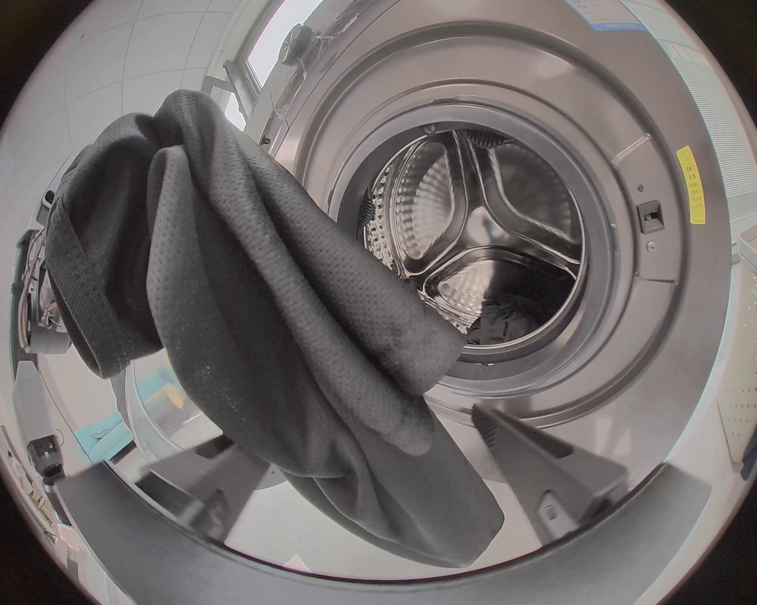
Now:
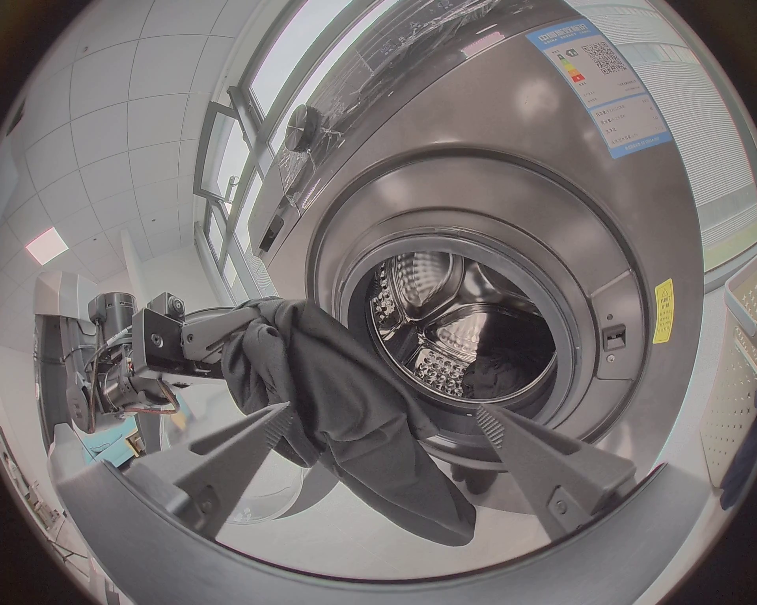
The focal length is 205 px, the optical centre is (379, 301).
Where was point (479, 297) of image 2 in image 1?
[485, 243]
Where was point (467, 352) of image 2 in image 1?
[471, 310]
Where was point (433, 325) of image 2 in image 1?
[434, 279]
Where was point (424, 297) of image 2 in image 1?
[424, 249]
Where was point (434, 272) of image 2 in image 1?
[435, 215]
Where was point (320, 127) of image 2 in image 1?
[314, 37]
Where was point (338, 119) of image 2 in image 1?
[331, 25]
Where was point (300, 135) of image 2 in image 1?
[292, 48]
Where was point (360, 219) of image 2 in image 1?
[351, 114]
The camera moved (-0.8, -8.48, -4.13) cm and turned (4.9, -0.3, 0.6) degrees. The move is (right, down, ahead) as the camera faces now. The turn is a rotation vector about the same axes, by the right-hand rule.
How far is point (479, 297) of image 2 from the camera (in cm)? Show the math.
In image 1: (485, 243)
Lens distortion: too large to triangulate
Depth ≈ 45.3 cm
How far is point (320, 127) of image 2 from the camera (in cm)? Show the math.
In image 1: (314, 37)
Lens distortion: too large to triangulate
Depth ≈ 17.6 cm
